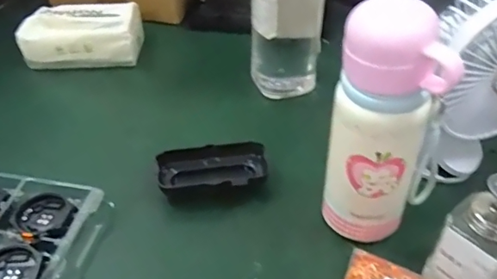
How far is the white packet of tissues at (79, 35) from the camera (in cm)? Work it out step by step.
Opposite edges: (15, 38), (144, 33)
Actual size ≈ 17.3 cm
Size in pixels = √((144 - 15)² + (38 - 33)²) = 129 px
Focal length ≈ 490 px
Depth = focal length × actual size / size in pixels = 490 × 17.3 / 129 = 65.7 cm
